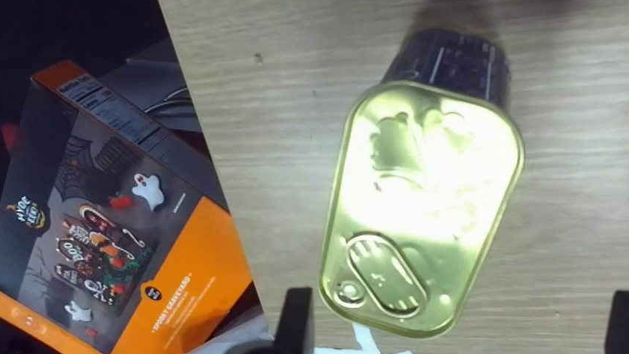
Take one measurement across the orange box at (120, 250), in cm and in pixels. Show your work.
Physical size ≈ 23.9 cm
Endpoints: (9, 172), (221, 320)
Size in the image = √((221 − 9)² + (320 − 172)²) = 259 px
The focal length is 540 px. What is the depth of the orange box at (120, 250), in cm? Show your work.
Depth = focal length × physical size ÷ size in the image = 540 × 23.9 ÷ 259 = 49.8 cm
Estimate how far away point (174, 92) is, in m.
0.603
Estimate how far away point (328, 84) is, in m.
0.236
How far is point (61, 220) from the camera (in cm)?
52.2
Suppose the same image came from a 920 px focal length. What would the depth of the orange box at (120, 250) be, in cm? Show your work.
Depth = focal length × physical size ÷ size in the image = 920 × 23.9 ÷ 259 = 84.9 cm
